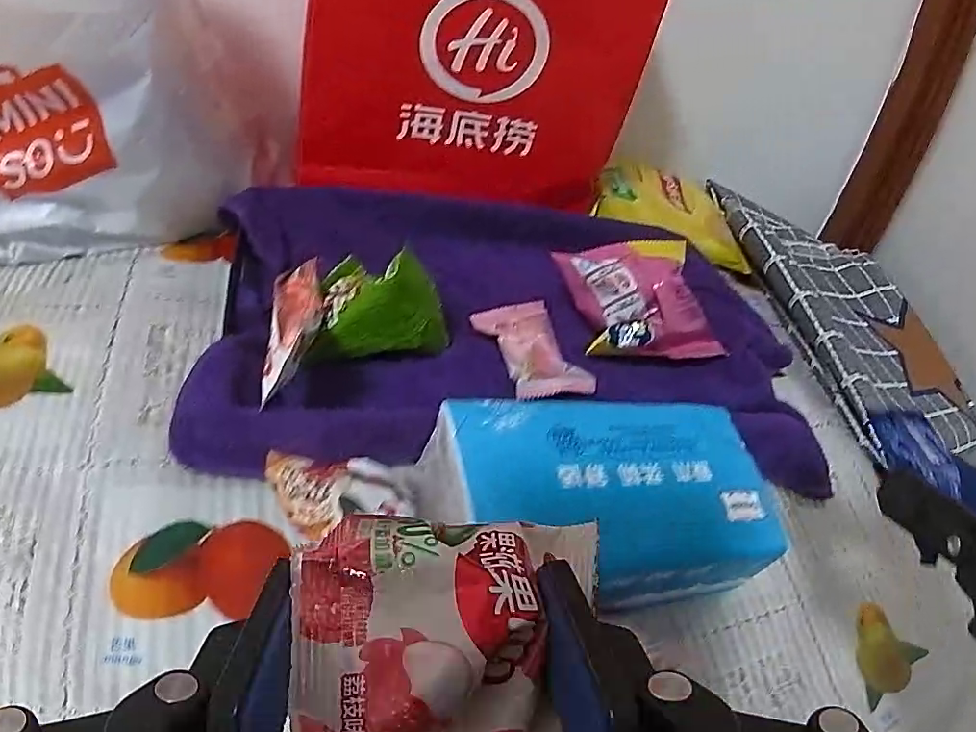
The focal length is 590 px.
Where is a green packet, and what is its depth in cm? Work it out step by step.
Position in the image: (385, 314)
Opposite edges: (324, 307), (438, 299)
Span in the image = sqrt((438 - 324)^2 + (307 - 299)^2) = 114 px
Physical span: about 6.0 cm
Distance = focal length * physical span / span in the image = 590 * 6.0 / 114 = 31.1 cm
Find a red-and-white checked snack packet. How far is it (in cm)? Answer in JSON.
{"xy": [417, 626], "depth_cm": 9.8}
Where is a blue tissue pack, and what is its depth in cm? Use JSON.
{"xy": [673, 492], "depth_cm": 23.1}
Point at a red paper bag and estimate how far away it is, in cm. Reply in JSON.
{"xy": [481, 18], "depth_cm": 30.5}
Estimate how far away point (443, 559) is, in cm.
10.7
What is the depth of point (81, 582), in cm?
21.8
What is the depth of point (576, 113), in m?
0.360
